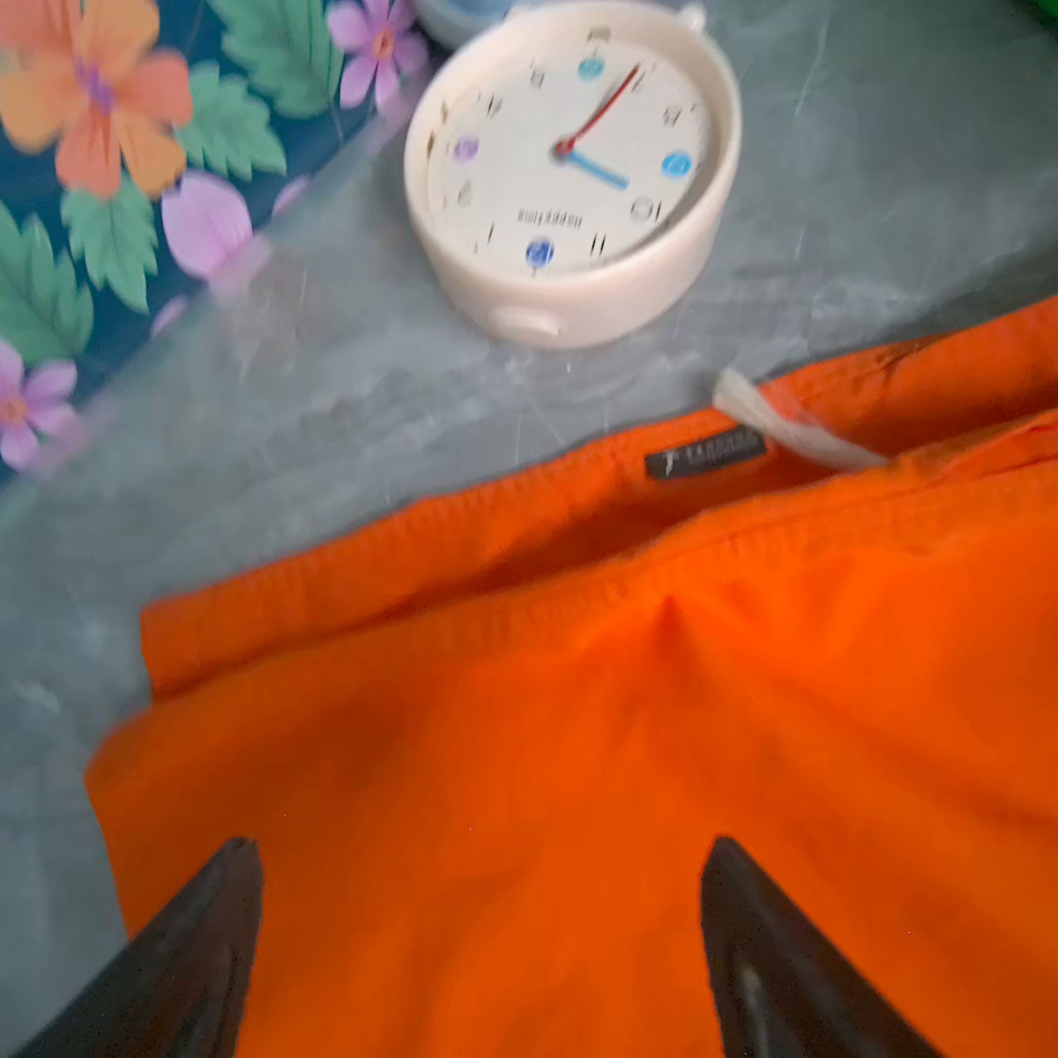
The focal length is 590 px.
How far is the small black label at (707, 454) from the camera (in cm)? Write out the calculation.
Actual span ~ 4.1 cm
Endpoints: (648, 473), (762, 437)
Span in the image = sqrt((762 - 648)**2 + (473 - 437)**2) = 120 px
Distance = focal length * actual span / span in the image = 590 * 4.1 / 120 = 20.2 cm
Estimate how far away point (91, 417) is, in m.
0.29
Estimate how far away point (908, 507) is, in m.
0.16
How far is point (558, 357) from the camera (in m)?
0.24
